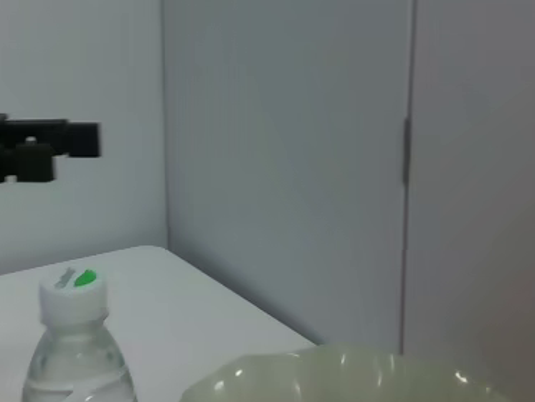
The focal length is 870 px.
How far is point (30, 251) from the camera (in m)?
0.919
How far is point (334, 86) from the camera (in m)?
0.661
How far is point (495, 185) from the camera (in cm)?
52.9
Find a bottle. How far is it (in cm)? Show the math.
Position in the image: (81, 395)
Edge pixels: (26, 373), (129, 373)
Apparent size = 129 - 26 = 103 px
Physical size: about 5.0 cm
Distance from the camera = focal length * physical size / apparent size = 870 * 5.0 / 103 = 42.2 cm
